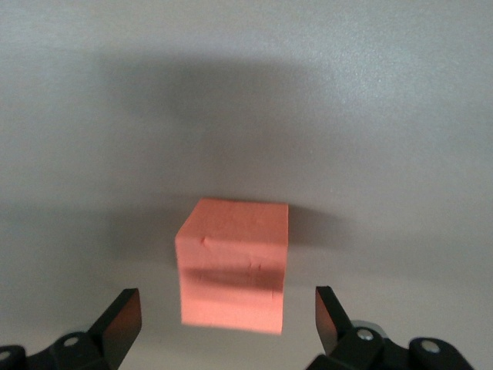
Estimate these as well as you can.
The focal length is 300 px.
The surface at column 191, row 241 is six centimetres above the work surface.
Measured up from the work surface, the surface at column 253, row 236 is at five centimetres.
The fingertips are seven centimetres off the work surface.
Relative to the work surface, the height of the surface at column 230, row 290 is six centimetres.
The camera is twenty centimetres above the work surface.
